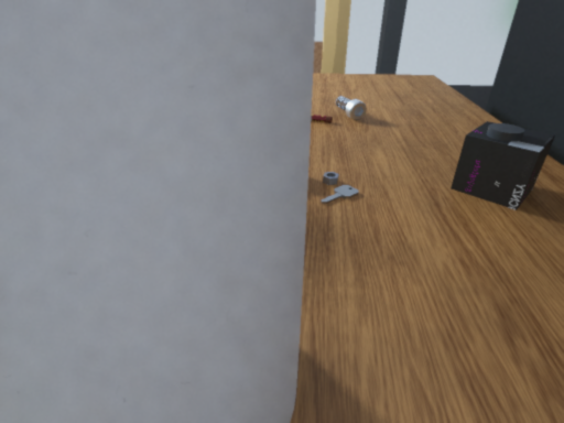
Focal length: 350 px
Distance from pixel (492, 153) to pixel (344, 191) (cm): 14.5
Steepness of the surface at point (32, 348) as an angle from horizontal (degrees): 90
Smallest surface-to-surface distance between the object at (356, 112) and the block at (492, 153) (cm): 21.9
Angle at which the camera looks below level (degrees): 32
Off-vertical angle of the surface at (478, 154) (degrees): 0
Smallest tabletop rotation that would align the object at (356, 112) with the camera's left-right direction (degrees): 71
